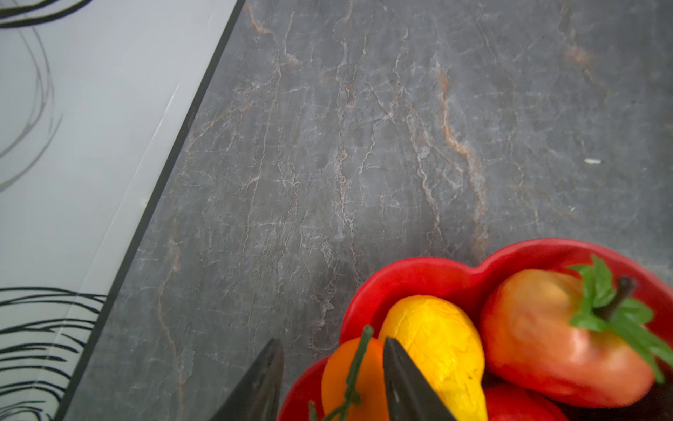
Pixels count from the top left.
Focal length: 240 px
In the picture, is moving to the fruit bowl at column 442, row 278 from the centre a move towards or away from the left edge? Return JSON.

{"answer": "away from"}

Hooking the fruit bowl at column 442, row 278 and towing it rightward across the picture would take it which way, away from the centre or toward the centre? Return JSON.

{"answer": "away from the centre"}

